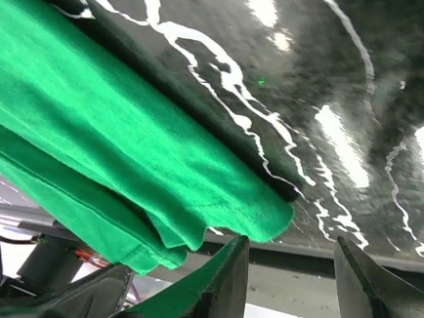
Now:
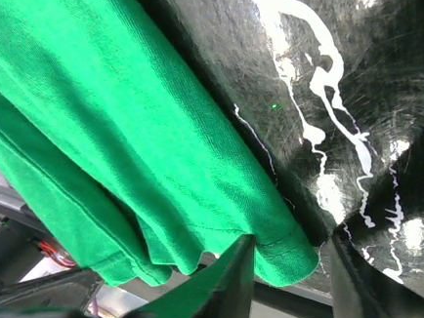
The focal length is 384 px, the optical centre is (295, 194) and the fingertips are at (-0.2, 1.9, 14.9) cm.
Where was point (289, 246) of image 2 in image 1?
[262, 205]
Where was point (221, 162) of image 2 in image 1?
[183, 145]
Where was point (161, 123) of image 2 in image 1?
[130, 122]
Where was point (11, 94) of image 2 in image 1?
[11, 125]
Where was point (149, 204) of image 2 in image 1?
[147, 194]
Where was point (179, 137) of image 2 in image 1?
[146, 131]
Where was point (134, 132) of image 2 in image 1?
[114, 135]
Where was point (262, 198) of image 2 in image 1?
[226, 168]
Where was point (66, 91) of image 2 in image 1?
[51, 112]
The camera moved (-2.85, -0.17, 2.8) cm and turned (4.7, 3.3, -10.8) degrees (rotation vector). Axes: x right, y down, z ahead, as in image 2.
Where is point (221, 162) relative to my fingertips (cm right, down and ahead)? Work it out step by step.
In image 1: (183, 145)
Lens distortion: small
With the camera's turn undone = (183, 145) rotated by (-4.7, -3.3, 10.8) degrees = (168, 154)
Disparity in x = 168 − 221 = -53 px
Pixels from centre = 168 − 295 = -127 px
Depth = (focal length × move right − pixels from centre × move ahead) / disparity = (384 × (-2.85) − (-127) × 2.8) / (-53) = (-1094.4 − (-355.6)) / (-53) = -738.8 / (-53) = 13.9 cm
Right of the camera = (x − centre x) × depth / focal length = (221 − 295) × 13.9 / 384 = -2.7 cm
Down from the camera = (y − centre y) × depth / focal length = (162 − 194) × 13.9 / 384 = -1.2 cm
Offset = (right, down, depth) − fingertips = (-2.7, -1.2, 13.9) − (-0.2, 1.9, 14.9) = (-2.5, -3.1, -1.0) cm
Would the fingertips close on that exact spot? no
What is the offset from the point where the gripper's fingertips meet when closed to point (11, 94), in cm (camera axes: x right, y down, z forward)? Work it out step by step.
In image 1: (11, 125)
Lens distortion: small
With the camera's turn undone = (11, 125) rotated by (-4.7, -3.3, 10.8) degrees = (-3, 99)
Disparity in x = -3 − 11 = -14 px
Pixels from centre = -3 − 295 = -298 px
Depth = (focal length × move right − pixels from centre × move ahead) / disparity = (384 × (-2.85) − (-298) × 2.8) / (-14) = (-1094.4 − (-834.4)) / (-14) = -260 / (-14) = 18.6 cm
Right of the camera ≈ -13.9 cm
Down from the camera ≈ -5.0 cm
Offset = (right, down, depth) − fingertips = (-13.9, -5.0, 18.6) − (-0.2, 1.9, 14.9) = (-13.7, -6.9, 3.7) cm
Would the fingertips close on that exact spot? no
